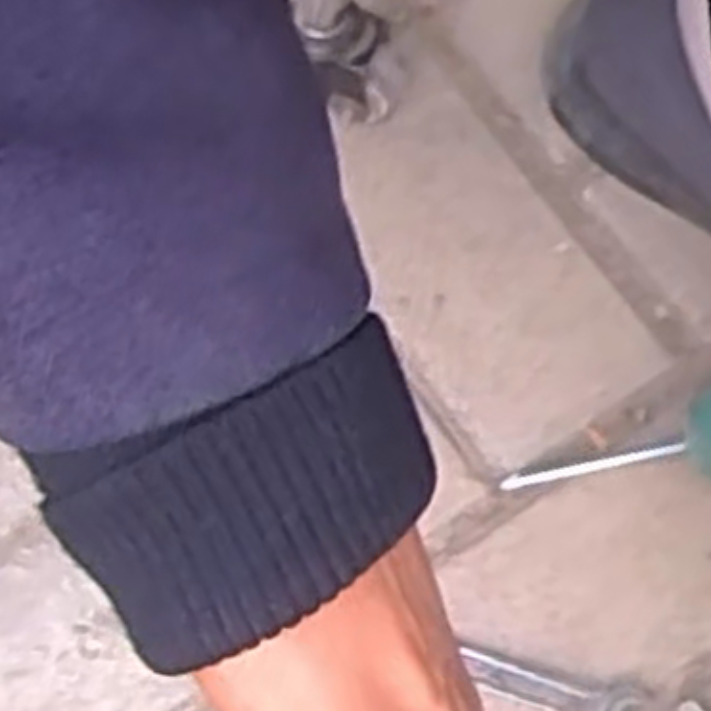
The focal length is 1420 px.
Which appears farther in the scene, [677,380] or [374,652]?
[677,380]

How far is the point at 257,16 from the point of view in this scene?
0.864 feet

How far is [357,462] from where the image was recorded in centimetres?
26.0

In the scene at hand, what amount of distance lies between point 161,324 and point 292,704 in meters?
0.072

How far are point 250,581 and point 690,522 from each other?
37.9 centimetres

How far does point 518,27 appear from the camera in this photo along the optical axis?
66.1cm

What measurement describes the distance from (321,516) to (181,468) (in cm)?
2.7

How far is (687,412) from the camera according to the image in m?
0.594

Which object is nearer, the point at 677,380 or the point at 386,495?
the point at 386,495

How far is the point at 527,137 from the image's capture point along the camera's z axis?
25.28 inches

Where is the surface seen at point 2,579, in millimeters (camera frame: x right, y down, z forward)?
(-139, 88, 548)

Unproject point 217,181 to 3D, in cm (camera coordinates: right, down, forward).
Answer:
(-2.4, -3.0, 25.0)

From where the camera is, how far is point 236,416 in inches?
9.72

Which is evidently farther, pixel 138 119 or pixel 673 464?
pixel 673 464

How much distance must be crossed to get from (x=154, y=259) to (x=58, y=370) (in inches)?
1.00

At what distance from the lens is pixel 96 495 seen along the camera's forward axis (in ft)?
0.811

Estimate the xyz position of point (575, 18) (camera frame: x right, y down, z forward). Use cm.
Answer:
(9.1, -14.0, 62.2)

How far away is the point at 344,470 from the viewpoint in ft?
0.845

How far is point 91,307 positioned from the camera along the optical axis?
0.239 metres

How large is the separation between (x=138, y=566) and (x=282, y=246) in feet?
0.206

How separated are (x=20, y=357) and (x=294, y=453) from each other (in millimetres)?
51
